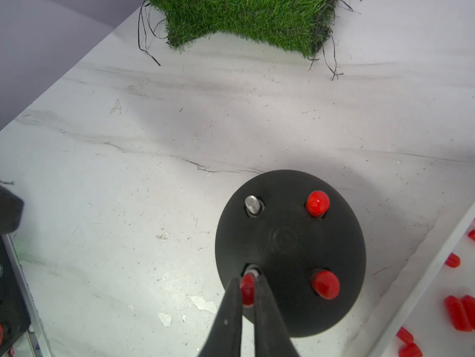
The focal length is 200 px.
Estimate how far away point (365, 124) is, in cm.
25.6
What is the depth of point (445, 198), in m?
0.213
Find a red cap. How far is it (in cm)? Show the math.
Pixel: (318, 200)
Endpoints: (308, 212), (326, 194)
Size in the image = sqrt((326 - 308)^2 + (212 - 194)^2) = 25 px
Real size ≈ 1.4 cm
Depth = focal length * real size / size in the image = 200 * 1.4 / 25 = 11.2 cm
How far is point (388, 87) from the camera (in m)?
0.267
